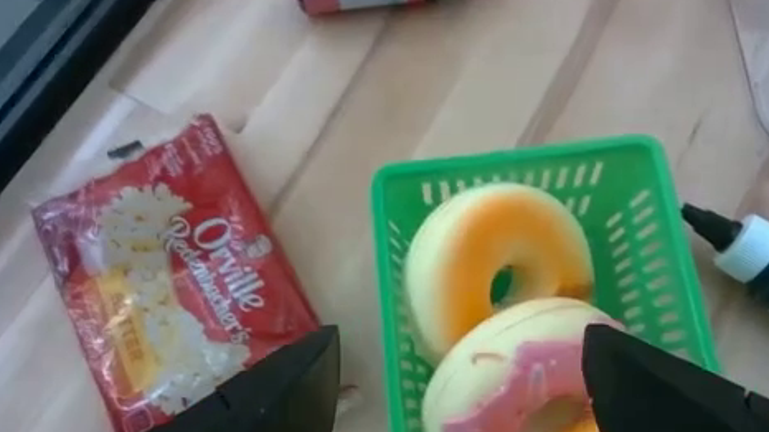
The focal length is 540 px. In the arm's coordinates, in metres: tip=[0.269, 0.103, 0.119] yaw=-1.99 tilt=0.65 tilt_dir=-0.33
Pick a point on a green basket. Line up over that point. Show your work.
Green basket: pixel (408, 197)
Spot straight below the gripper: (463, 368)
Error right in the image ≈ -0.019 m
Error up in the image ≈ 0.066 m
Image right, in the arm's axes = (cos(yaw), sin(yaw)) = (cos(-1.99), sin(-1.99)) = (-0.407, -0.913)
Image up, in the arm's axes = (-sin(yaw), cos(yaw)) = (0.913, -0.407)
Move = error right × image right + error up × image up = -0.019 × (-0.407, -0.913) + 0.066 × (0.913, -0.407) = (0.068, -0.010) m
Goal = tip + move = (0.269, 0.103) + (0.068, -0.010) = (0.337, 0.093) m
Length of the move = √(0.068² + (-0.010)²) = 0.069 m
Lined up to begin with (within 0.02 m)? 0.069 ≥ 0.02, so no
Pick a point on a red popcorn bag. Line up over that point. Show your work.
Red popcorn bag: pixel (155, 302)
Spot straight below the gripper: (463, 368)
Error right in the image ≈ -0.135 m
Error up in the image ≈ 0.034 m
Image right, in the arm's axes = (cos(yaw), sin(yaw)) = (cos(-1.99), sin(-1.99)) = (-0.407, -0.913)
Image up, in the arm's axes = (-sin(yaw), cos(yaw)) = (0.913, -0.407)
Move = error right × image right + error up × image up = -0.135 × (-0.407, -0.913) + 0.034 × (0.913, -0.407) = (0.086, 0.109) m
Goal = tip + move = (0.269, 0.103) + (0.086, 0.109) = (0.355, 0.212) m
Length of the move = √(0.086² + 0.109²) = 0.139 m
Lined up to begin with (within 0.02 m)? 0.139 ≥ 0.02, so no
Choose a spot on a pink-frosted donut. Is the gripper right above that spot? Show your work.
Pink-frosted donut: pixel (518, 403)
Spot straight below the gripper: (463, 368)
Error right in the image ≈ 0.017 m
Error up in the image ≈ -0.011 m
Image right, in the arm's axes = (cos(yaw), sin(yaw)) = (cos(-1.99), sin(-1.99)) = (-0.407, -0.913)
Image up, in the arm's axes = (-sin(yaw), cos(yaw)) = (0.913, -0.407)
Move = error right × image right + error up × image up = 0.017 × (-0.407, -0.913) + (-0.011) × (0.913, -0.407) = (-0.017, -0.011) m
Goal = tip + move = (0.269, 0.103) + (-0.017, -0.011) = (0.252, 0.092) m
Length of the move = √((-0.017)² + (-0.011)²) = 0.02025 m
Lined up (within 0.02 m)? 0.02025 ≥ 0.02, so no
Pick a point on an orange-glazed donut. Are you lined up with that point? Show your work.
Orange-glazed donut: pixel (497, 271)
Spot straight below the gripper: (463, 368)
Error right in the image ≈ 0.015 m
Error up in the image ≈ 0.036 m
Image right, in the arm's axes = (cos(yaw), sin(yaw)) = (cos(-1.99), sin(-1.99)) = (-0.407, -0.913)
Image up, in the arm's axes = (-sin(yaw), cos(yaw)) = (0.913, -0.407)
Move = error right × image right + error up × image up = 0.015 × (-0.407, -0.913) + 0.036 × (0.913, -0.407) = (0.027, -0.028) m
Goal = tip + move = (0.269, 0.103) + (0.027, -0.028) = (0.296, 0.075) m
Length of the move = √(0.027² + (-0.028)²) = 0.039 m
Lined up (within 0.02 m)? 0.039 ≥ 0.02, so no
